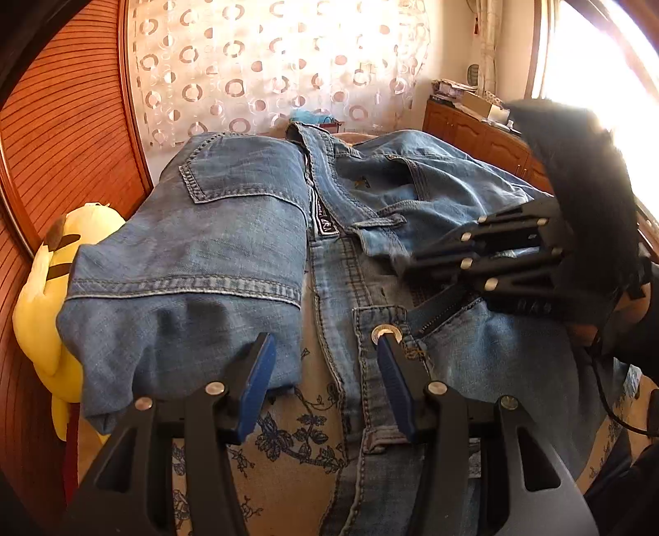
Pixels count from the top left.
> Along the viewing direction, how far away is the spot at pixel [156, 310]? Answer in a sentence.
That's 9.1cm.
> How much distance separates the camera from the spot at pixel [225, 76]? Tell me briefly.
Roughly 125.5cm from the viewpoint.
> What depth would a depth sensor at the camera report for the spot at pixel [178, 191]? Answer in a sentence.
I'd say 16.9cm.
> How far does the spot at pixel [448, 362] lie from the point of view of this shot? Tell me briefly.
12.7cm.
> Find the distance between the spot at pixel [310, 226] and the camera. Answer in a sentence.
The depth is 22.5cm.
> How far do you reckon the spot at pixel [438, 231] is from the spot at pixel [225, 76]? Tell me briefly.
approx 188.5cm
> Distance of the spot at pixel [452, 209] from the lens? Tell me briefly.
Approximately 23.5cm.
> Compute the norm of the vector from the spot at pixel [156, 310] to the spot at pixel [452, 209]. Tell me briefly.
Best guess: 26.3cm.
